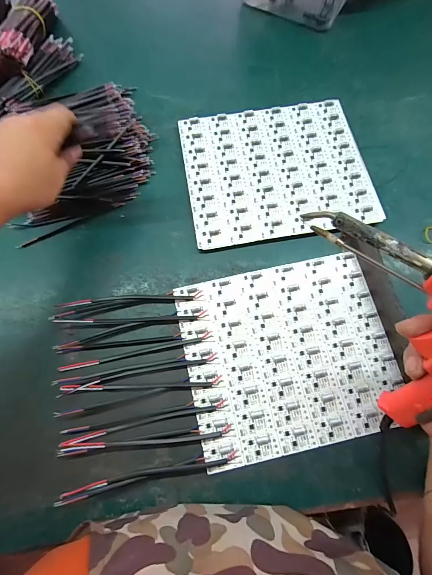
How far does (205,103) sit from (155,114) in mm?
78

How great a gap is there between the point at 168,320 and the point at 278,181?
0.235 m

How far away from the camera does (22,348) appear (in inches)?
13.21

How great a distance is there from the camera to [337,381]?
32.9 cm

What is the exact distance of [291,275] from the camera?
0.364 m

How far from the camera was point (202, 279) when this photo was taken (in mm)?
367

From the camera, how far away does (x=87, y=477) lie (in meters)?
0.306

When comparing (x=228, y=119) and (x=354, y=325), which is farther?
(x=228, y=119)

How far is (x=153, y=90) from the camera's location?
461 millimetres

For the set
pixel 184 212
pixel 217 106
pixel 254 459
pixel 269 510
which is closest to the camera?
pixel 269 510

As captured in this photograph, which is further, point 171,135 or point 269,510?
point 171,135

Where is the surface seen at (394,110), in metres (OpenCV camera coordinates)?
(0.276, -0.273, 0.456)

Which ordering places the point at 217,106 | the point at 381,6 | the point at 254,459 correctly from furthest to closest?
the point at 381,6
the point at 217,106
the point at 254,459

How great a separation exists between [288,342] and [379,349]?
0.342 ft

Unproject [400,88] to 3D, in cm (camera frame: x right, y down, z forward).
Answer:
(29.4, -31.7, 47.0)

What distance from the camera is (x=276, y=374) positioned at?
33.1 centimetres

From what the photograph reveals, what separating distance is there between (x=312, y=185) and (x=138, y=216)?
23.8 centimetres

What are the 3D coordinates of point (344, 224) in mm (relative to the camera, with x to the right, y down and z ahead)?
(106, -52, 242)

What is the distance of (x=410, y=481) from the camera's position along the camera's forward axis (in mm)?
293

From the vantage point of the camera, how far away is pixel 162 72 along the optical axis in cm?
47.2

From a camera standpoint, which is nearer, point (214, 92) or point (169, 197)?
point (169, 197)

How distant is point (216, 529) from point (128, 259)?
11.52 inches

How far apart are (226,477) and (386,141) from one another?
1.633 ft
